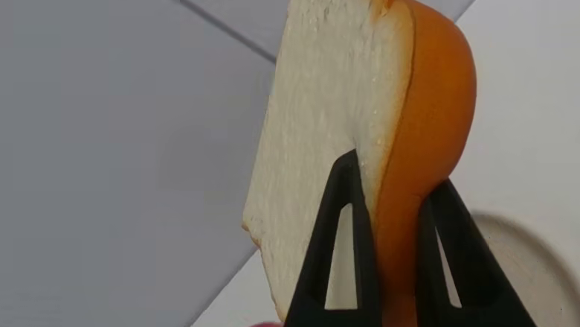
Verify: the surface at 553,148 has smaller depth from the camera than the surface at 207,84.
a. Yes
b. No
a. Yes
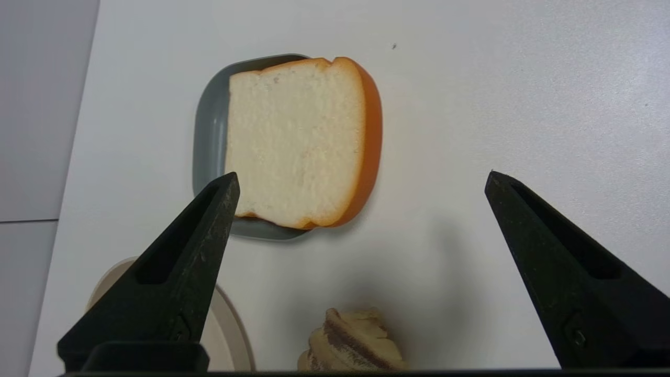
Verify: the grey-blue dish seen at 210,130 has smaller depth from the camera than the surface at 568,45.
a. Yes
b. No
b. No
